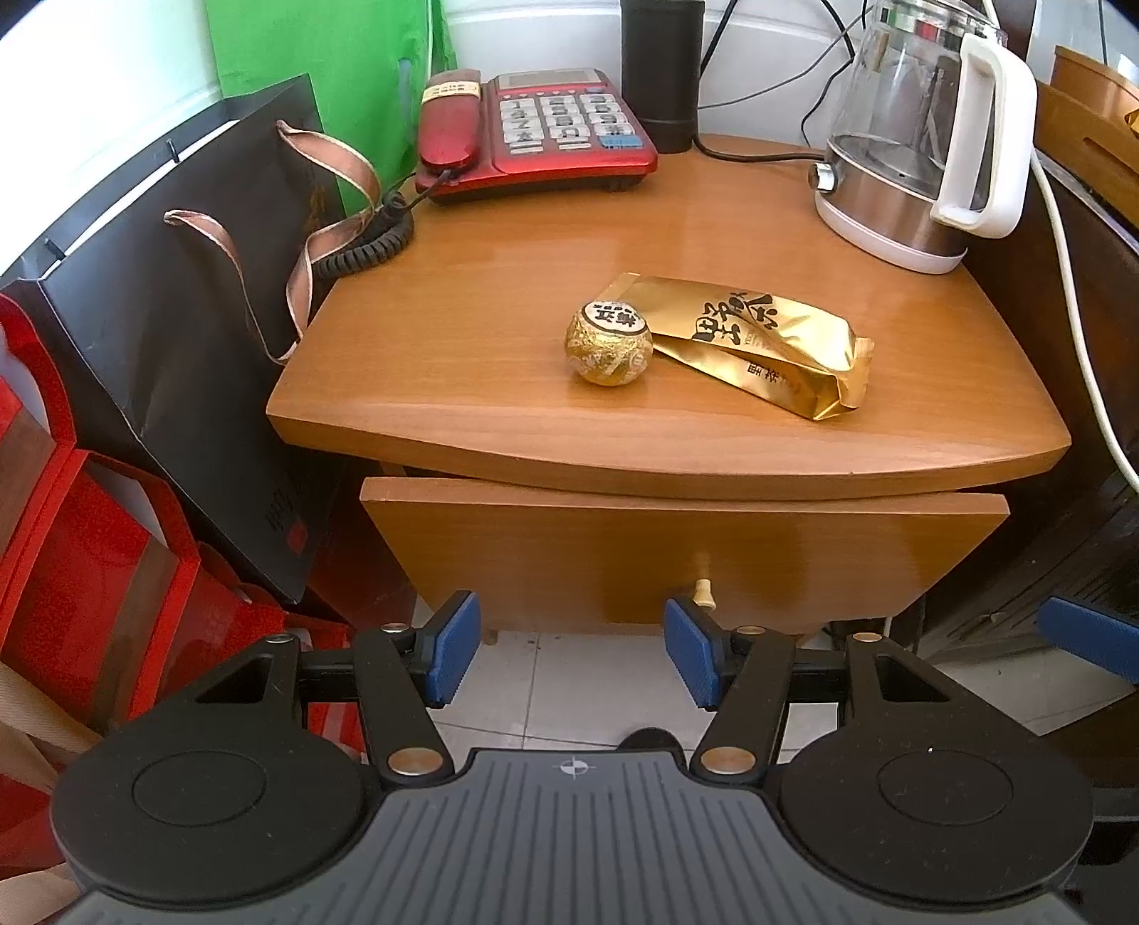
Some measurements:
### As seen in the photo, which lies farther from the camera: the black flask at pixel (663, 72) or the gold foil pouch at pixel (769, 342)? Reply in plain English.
The more distant is the black flask.

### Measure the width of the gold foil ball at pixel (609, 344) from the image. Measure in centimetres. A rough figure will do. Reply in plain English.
Somewhere near 4cm.

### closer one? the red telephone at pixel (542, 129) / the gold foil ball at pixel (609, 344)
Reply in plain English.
The gold foil ball is closer.

